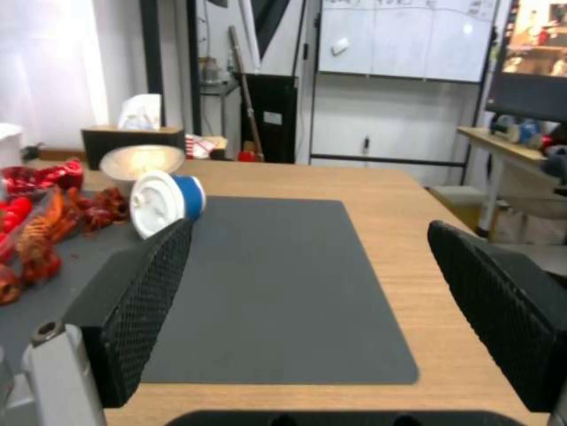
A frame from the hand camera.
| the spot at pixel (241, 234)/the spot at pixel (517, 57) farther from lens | The spot at pixel (517, 57). |
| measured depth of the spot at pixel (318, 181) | 727 millimetres. |
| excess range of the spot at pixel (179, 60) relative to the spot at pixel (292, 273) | 990 millimetres. |
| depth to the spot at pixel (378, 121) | 2936 millimetres. |
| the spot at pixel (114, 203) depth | 502 millimetres. |
